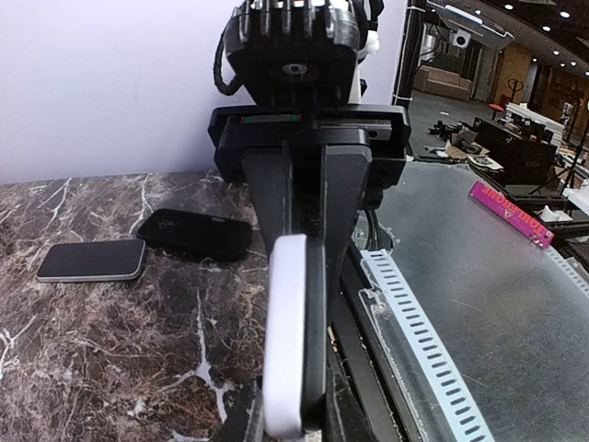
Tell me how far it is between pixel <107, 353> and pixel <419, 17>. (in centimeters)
75.2
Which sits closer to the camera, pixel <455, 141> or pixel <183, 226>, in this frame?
pixel <183, 226>
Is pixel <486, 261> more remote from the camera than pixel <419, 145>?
No.
